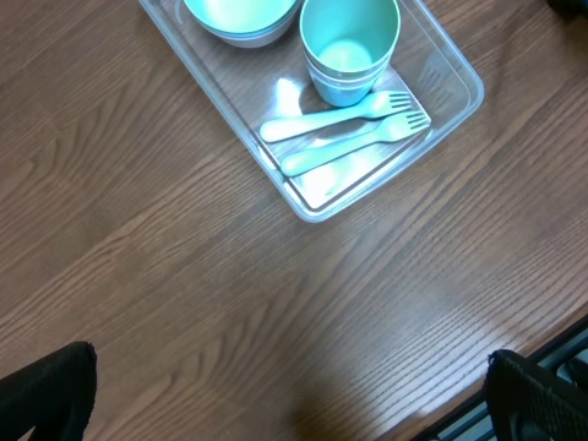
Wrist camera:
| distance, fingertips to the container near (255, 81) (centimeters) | 38.2 |
